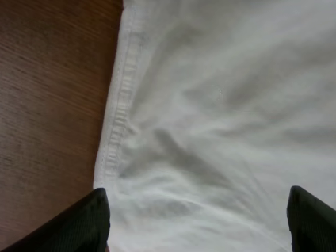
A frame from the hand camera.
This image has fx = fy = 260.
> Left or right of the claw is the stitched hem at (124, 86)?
left
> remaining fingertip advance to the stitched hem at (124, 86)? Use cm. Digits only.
7
